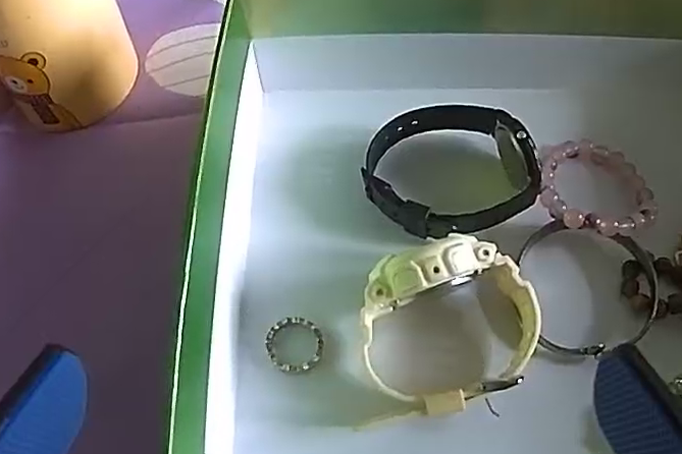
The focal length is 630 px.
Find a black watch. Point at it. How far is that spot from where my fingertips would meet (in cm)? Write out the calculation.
Where the fingertips would meet: pixel (336, 332), depth ≈ 13.1 cm
Black watch: pixel (504, 128), depth ≈ 25.1 cm
Ahead = object depth − fingertip depth = 25.1 − 13.1 = 12.0 cm
Right of the fingertips ≈ 6.9 cm
Down from the fingertips ≈ -5.2 cm
Straight-line distance = √(ahead² + right² + down²) = √(12.0² + 6.9² + (-5.2)²) = 14.8 cm
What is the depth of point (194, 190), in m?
0.19
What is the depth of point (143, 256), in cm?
25.7
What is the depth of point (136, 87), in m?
0.31
